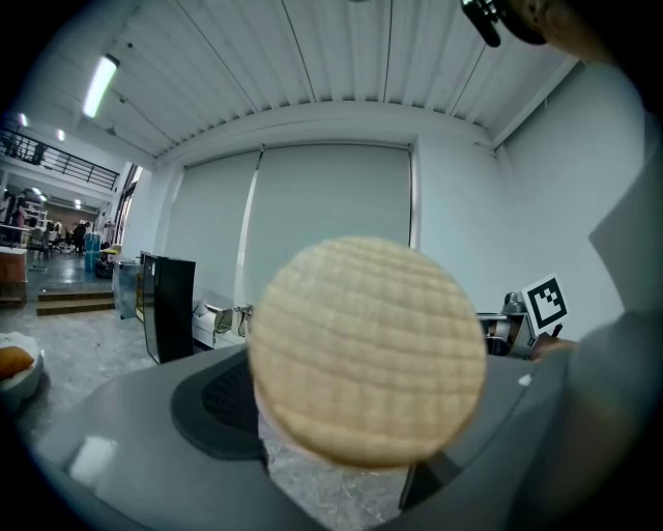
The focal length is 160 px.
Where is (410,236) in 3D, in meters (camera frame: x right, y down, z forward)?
(0.719, -0.245, 1.316)

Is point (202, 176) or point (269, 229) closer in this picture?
point (269, 229)

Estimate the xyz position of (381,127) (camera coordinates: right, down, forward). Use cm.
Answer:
(49.9, -135.8, 121.6)

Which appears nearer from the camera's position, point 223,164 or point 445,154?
point 445,154

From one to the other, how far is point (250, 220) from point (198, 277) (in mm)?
1087

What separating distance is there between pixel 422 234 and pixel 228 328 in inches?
77.88

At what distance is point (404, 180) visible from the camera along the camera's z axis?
134.8 centimetres

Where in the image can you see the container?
[368,351]

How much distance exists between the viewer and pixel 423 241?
1.121 meters

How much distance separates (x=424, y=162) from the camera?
1.137 m

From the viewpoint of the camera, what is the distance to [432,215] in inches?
43.90

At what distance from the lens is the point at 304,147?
1539 millimetres

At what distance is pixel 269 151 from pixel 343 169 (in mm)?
987

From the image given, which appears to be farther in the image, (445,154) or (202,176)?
(202,176)

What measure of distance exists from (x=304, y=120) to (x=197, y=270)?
7.327 ft

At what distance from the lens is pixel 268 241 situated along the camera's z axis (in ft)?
5.078

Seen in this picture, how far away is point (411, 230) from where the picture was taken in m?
1.306

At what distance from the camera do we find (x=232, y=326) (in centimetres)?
131.1
